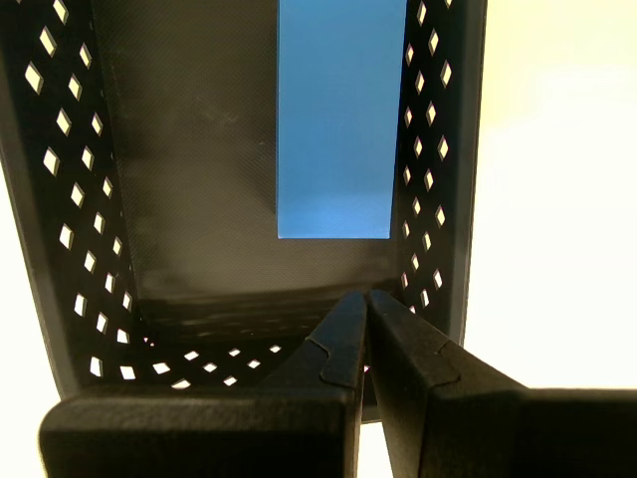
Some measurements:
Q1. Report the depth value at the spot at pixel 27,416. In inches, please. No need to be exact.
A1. approximately 9 in

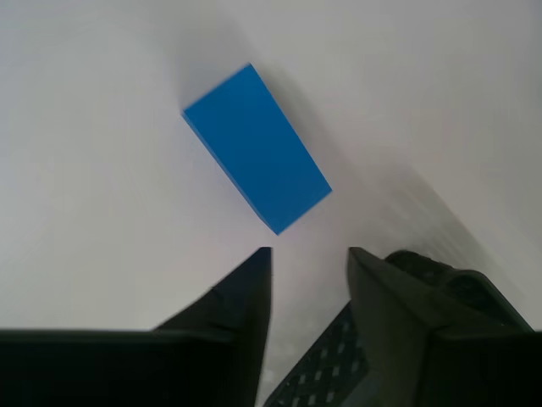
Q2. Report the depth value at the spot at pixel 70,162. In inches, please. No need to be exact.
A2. approximately 7 in

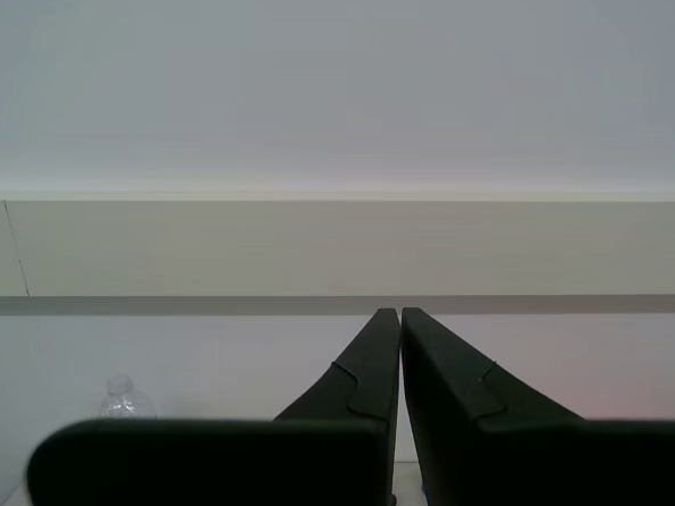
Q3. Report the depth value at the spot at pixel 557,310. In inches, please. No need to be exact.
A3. approximately 17 in

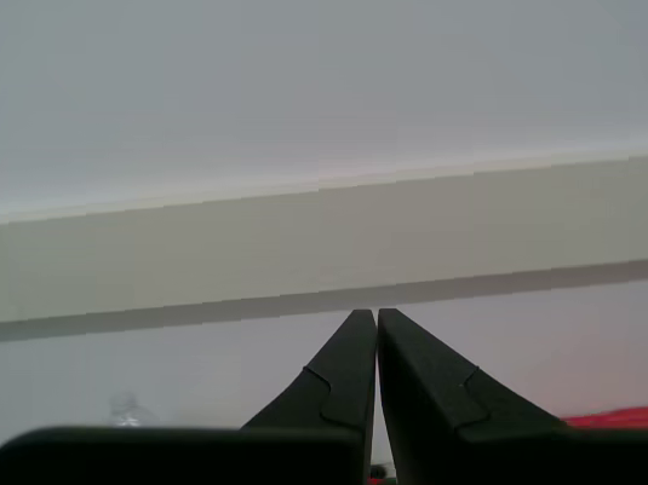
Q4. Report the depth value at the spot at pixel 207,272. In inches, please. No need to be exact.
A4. approximately 16 in

